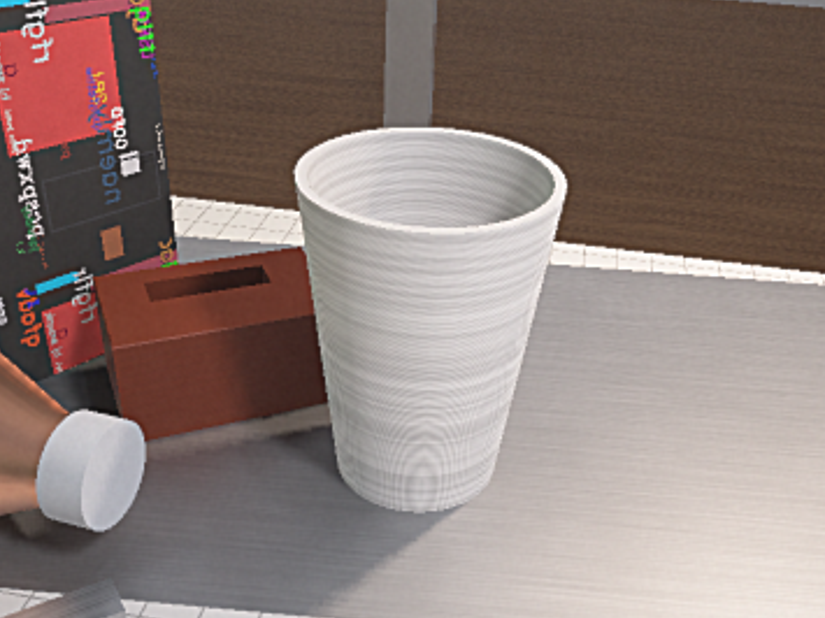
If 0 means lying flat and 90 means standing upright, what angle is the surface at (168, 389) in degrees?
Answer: 90
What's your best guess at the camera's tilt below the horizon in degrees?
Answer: 30
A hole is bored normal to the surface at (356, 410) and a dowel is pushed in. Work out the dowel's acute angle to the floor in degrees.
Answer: 7
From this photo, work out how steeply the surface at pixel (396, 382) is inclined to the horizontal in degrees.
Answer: 84
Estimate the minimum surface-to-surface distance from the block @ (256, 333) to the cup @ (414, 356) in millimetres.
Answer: 11
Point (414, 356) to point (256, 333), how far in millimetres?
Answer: 77
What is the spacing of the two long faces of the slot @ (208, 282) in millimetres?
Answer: 14
